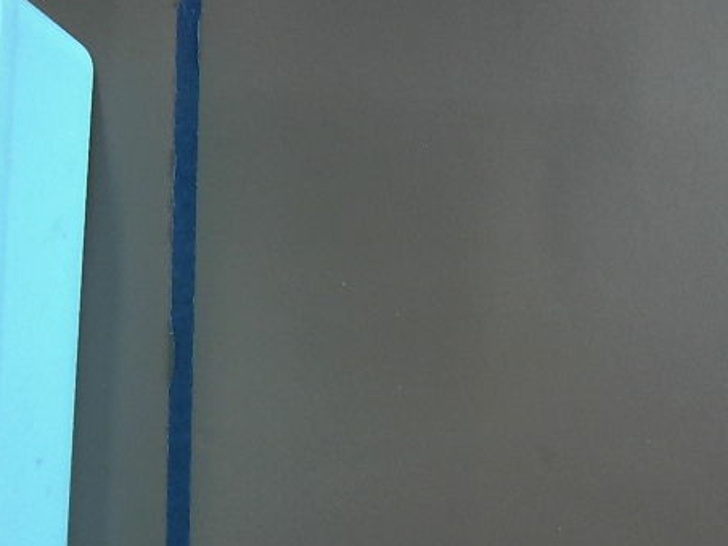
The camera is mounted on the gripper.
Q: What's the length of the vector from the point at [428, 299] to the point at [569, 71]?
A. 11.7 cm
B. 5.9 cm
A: A
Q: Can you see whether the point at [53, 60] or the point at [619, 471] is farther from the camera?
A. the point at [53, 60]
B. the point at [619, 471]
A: B
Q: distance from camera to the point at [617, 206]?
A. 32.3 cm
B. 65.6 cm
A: A
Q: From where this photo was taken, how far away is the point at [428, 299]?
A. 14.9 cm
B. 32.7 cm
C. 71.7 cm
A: B
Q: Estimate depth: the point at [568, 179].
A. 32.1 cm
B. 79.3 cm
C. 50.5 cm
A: A
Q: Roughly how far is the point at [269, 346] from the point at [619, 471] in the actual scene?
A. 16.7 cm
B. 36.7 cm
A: A
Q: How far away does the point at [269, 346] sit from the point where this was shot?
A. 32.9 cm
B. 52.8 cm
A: A
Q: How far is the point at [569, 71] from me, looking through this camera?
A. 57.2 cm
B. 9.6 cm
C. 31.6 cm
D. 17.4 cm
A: C
